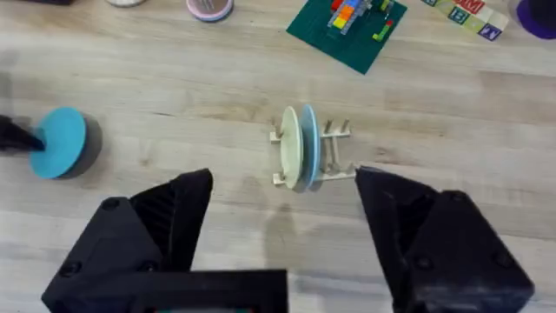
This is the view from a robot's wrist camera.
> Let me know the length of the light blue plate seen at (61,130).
0.114 m
